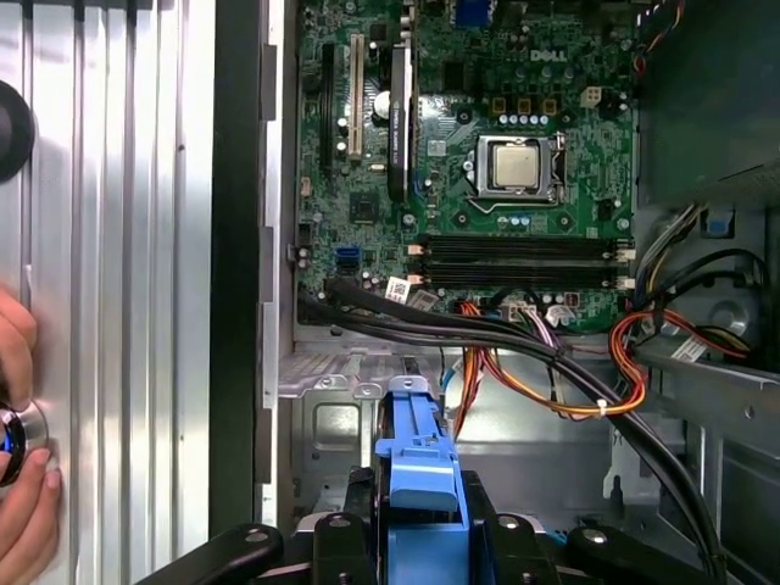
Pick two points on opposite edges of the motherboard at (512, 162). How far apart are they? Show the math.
Real size ~ 24.6 cm
Edge pixels: (298, 156), (634, 166)
Apparent size = sqrt((634 - 298)**2 + (166 - 156)**2) = 336 px
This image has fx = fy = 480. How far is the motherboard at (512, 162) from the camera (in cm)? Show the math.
Distance = focal length * real size / apparent size = 480 * 24.6 / 336 = 35.1 cm
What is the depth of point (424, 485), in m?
0.120
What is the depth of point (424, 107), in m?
0.350
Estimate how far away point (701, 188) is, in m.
0.286
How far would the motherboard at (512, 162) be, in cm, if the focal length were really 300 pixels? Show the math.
Distance = focal length * real size / apparent size = 300 * 24.6 / 336 = 22.0 cm
